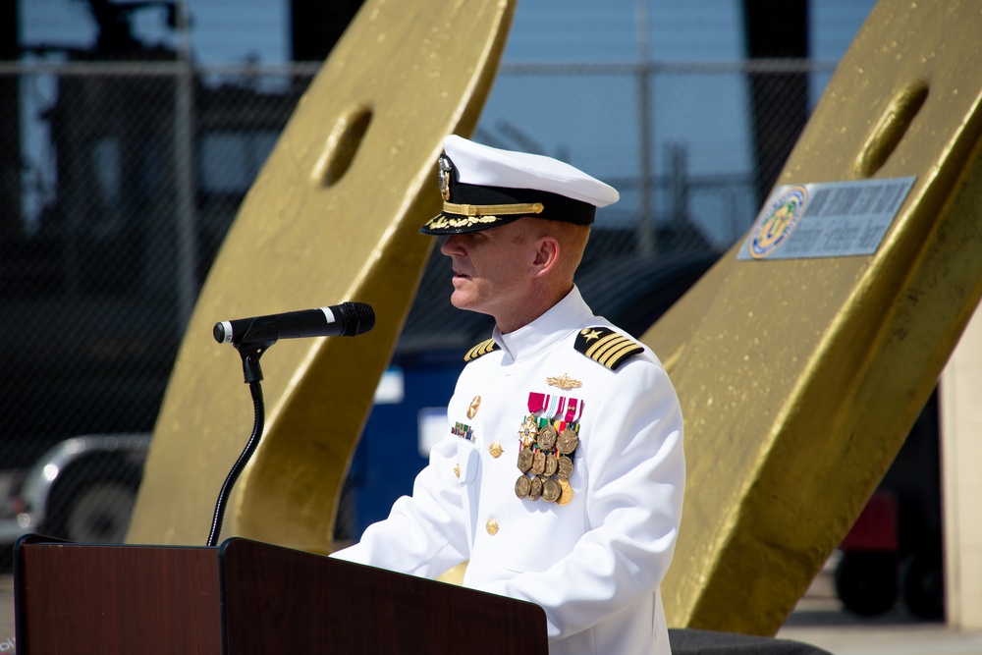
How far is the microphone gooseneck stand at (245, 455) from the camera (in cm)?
943.1
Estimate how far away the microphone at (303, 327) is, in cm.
942.4
